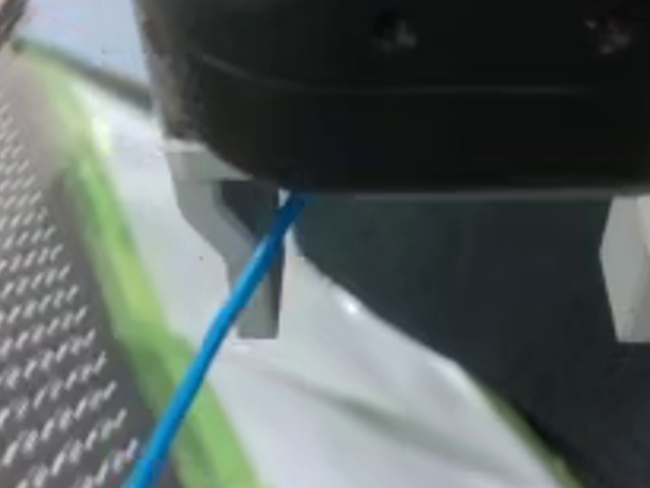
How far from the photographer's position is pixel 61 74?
855mm

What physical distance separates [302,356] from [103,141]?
0.817 ft

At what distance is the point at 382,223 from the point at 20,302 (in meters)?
0.501

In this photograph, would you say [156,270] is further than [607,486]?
No

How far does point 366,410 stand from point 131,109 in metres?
0.414

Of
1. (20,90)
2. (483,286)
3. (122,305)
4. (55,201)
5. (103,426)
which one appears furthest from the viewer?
(483,286)

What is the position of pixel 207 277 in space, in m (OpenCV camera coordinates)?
(-0.080, 0.023, 0.663)

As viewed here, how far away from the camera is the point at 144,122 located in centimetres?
90.4

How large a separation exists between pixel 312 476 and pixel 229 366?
0.088 metres

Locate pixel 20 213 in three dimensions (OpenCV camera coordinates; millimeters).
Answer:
(-172, -17, 557)

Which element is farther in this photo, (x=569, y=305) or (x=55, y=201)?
(x=569, y=305)

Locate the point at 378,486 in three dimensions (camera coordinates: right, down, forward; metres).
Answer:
(0.031, 0.140, 0.553)

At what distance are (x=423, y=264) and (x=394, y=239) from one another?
0.038 metres

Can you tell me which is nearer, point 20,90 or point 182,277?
point 182,277

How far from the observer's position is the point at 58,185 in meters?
0.630

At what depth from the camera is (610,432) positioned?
805 millimetres

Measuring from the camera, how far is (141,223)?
0.667 metres

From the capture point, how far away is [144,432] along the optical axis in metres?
0.438

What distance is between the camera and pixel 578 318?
0.838m

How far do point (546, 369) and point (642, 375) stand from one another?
99 millimetres

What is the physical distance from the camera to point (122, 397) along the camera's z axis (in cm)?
45.1

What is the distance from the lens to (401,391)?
2.420 ft

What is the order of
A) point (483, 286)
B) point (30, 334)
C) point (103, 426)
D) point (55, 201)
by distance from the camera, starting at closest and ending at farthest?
point (103, 426) < point (30, 334) < point (55, 201) < point (483, 286)
